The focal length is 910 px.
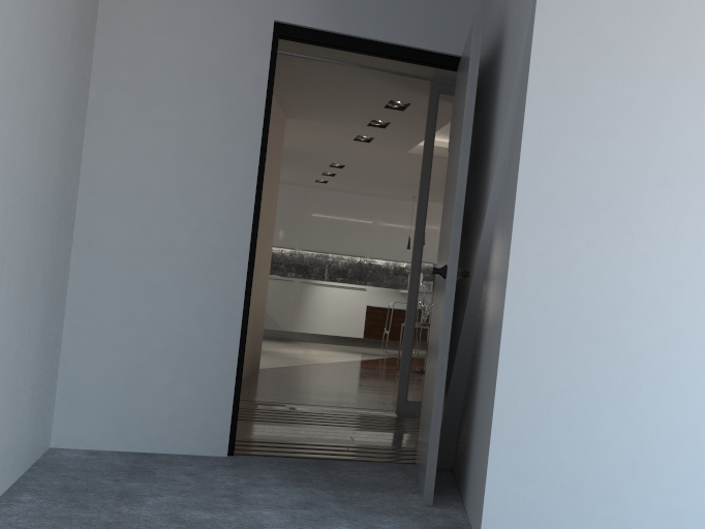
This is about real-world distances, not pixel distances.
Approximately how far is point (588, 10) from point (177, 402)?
2.58m

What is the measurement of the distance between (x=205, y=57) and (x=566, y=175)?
2.06 meters

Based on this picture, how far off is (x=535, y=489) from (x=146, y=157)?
2.42 m

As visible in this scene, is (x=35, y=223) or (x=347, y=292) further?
(x=347, y=292)

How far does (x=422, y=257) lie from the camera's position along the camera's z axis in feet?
22.5

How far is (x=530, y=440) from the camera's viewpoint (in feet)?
10.1

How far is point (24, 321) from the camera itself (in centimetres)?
349

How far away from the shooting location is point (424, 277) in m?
6.84

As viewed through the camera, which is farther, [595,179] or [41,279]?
[41,279]

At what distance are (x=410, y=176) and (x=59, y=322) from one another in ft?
27.7

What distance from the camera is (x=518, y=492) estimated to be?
3082 mm

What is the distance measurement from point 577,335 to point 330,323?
11.8 metres

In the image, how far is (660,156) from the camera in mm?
3114

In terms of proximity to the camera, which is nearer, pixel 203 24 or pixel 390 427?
pixel 203 24

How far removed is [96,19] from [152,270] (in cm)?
115

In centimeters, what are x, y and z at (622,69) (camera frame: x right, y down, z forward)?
(95, -69, 313)

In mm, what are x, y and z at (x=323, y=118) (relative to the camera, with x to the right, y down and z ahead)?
(-265, -1411, 9035)

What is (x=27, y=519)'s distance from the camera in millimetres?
3101

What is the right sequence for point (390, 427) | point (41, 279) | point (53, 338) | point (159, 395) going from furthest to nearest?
point (390, 427) → point (159, 395) → point (53, 338) → point (41, 279)

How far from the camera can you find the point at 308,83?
7603mm

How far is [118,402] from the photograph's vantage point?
14.4ft

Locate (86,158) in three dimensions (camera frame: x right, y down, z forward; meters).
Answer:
(-1.18, -0.47, 4.39)

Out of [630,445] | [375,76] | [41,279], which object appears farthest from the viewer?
[375,76]
